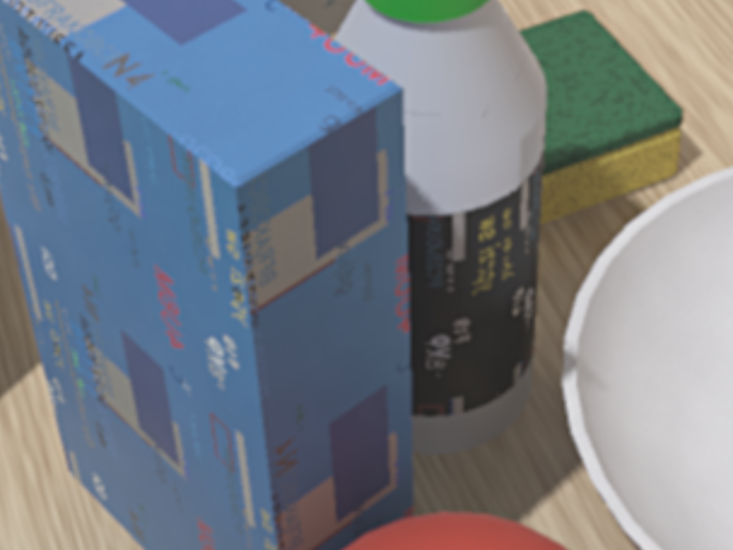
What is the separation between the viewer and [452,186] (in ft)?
1.25

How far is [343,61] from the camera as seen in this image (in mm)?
302

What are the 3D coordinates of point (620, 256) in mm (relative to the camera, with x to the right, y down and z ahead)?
(63, -5, 436)

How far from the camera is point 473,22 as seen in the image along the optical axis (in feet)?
1.21

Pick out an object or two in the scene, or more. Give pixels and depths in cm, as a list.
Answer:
- box [196,244]: 30.7 cm
- bottle [456,158]: 37.5 cm

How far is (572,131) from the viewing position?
49.1 cm

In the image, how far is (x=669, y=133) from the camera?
500 mm

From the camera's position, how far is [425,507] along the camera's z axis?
43.4cm

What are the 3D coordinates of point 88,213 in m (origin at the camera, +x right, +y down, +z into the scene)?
(-0.054, -0.012, 0.341)

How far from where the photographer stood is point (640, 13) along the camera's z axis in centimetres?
56.9

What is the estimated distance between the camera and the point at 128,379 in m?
0.37
